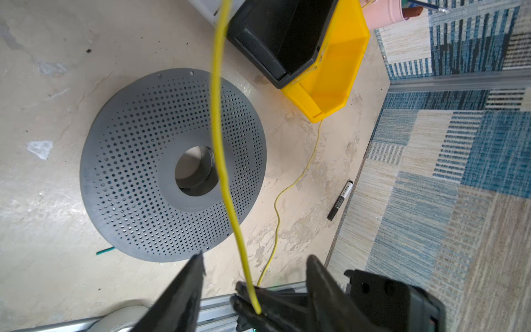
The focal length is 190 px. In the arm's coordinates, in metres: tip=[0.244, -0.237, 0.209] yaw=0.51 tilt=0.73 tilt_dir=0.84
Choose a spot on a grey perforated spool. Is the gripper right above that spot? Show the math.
Grey perforated spool: pixel (159, 224)
Where the gripper would land: (169, 188)
Offset right in the image: about -0.013 m
Offset up in the image: about -0.034 m
Image right, in the arm's axes = (cos(yaw), sin(yaw)) = (cos(0.51), sin(0.51)) = (0.873, 0.488)
Image up, in the arm's axes = (-sin(yaw), cos(yaw)) = (-0.488, 0.873)
Move = offset right * image right + offset up * image up = -0.013 * (0.873, 0.488) + (-0.034) * (-0.488, 0.873) = (0.005, -0.036) m
Goal = tip + move = (0.244, -0.237) + (0.005, -0.036) = (0.249, -0.273) m
Length of the move = sqrt(0.005^2 + (-0.036)^2) = 0.036 m
Lined up (within 0.02 m)? 0.036 >= 0.02, so no
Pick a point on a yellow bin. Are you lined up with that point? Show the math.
Yellow bin: pixel (319, 89)
Where the gripper would land: (169, 188)
Offset right in the image: about 0.325 m
Offset up in the image: about 0.115 m
Image right, in the arm's axes = (cos(yaw), sin(yaw)) = (cos(0.51), sin(0.51)) = (0.873, 0.488)
Image up, in the arm's axes = (-sin(yaw), cos(yaw)) = (-0.488, 0.873)
Move = offset right * image right + offset up * image up = 0.325 * (0.873, 0.488) + 0.115 * (-0.488, 0.873) = (0.228, 0.259) m
Goal = tip + move = (0.244, -0.237) + (0.228, 0.259) = (0.472, 0.022) m
Length of the move = sqrt(0.228^2 + 0.259^2) = 0.345 m
Lined up (within 0.02 m)? 0.345 >= 0.02, so no
